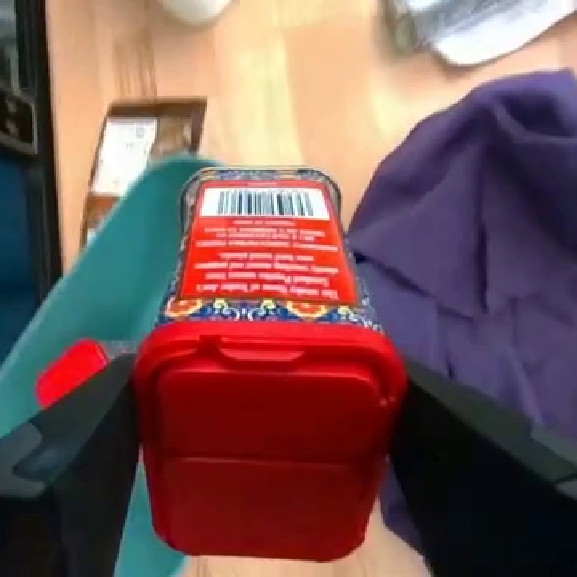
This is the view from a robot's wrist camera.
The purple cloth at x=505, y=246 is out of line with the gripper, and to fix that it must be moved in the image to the left.
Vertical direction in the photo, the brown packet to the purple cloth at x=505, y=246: down.
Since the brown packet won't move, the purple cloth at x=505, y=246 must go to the left in the image to meet it.
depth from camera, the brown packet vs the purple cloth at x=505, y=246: farther
